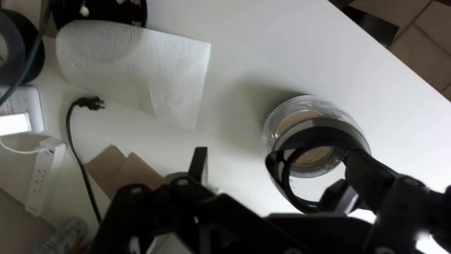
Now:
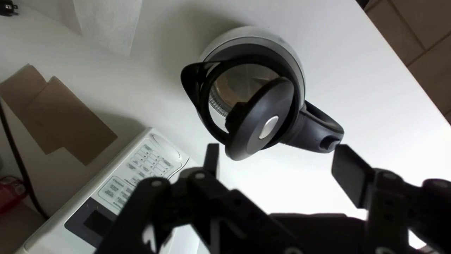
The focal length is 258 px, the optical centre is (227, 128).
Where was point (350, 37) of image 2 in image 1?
[397, 91]
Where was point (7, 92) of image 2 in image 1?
[93, 168]
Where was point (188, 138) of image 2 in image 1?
[251, 195]
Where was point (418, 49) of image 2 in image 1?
out of view
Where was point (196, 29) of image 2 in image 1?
[252, 100]
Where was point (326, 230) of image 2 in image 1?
on the gripper
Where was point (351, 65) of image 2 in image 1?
[402, 115]
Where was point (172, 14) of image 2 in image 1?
[231, 90]
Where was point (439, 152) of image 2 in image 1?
out of view
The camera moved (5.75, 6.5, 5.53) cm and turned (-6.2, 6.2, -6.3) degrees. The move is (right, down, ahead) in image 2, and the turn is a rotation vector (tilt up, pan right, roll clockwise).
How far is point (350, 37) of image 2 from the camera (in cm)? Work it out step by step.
In image 1: (397, 91)
Lens distortion: small
With the camera's turn undone = (397, 91) rotated by (6.2, -6.2, 6.3) degrees = (366, 82)
Parallax in y = 82 - 37 = 45 px
Pixels from centre = 82 - 128 = -46 px
Depth = (focal length × move down - pixels from centre × move ahead) / parallax = (258 × 6.5 - (-46) × 5.53) / 45 = (1677 - (-254.38)) / 45 = 1931.38 / 45 = 42.9 cm
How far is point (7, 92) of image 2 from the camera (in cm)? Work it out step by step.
In image 1: (93, 168)
Lens distortion: small
With the camera's turn undone = (93, 168) rotated by (6.2, -6.2, 6.3) degrees = (54, 124)
Parallax in x = 54 - 7 = 47 px
Pixels from centre = 54 - 227 = -173 px
Depth = (focal length × move right - pixels from centre × move ahead) / parallax = (258 × 5.75 - (-173) × 5.53) / 47 = (1483.5 - (-956.69)) / 47 = 2440.19 / 47 = 51.9 cm
